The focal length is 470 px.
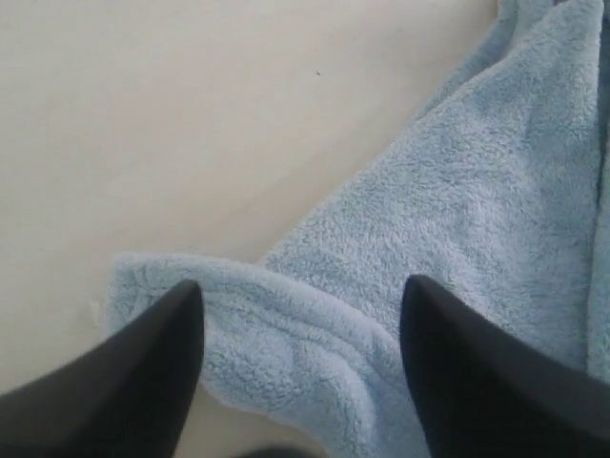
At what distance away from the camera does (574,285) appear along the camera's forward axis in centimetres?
24.9

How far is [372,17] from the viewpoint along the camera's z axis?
1.062ft

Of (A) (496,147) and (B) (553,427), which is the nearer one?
(B) (553,427)

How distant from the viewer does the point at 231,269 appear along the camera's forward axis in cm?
19.9

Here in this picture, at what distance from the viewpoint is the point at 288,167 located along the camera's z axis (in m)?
0.263

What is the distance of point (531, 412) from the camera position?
0.061m

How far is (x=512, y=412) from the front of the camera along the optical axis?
6.6cm

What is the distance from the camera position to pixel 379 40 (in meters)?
0.315

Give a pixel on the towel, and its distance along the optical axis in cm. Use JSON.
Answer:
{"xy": [457, 219], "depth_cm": 25.4}

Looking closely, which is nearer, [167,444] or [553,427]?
[553,427]

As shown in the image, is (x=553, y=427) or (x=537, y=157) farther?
(x=537, y=157)

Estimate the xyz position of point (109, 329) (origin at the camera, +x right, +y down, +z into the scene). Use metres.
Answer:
(-0.087, 0.054, 0.212)

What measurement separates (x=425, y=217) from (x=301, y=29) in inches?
5.96

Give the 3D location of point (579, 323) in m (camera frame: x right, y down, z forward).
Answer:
(0.140, 0.059, 0.240)

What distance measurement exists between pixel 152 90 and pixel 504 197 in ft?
0.685

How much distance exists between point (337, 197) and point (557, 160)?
0.442 feet

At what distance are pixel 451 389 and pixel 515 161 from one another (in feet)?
0.697

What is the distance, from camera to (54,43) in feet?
0.910
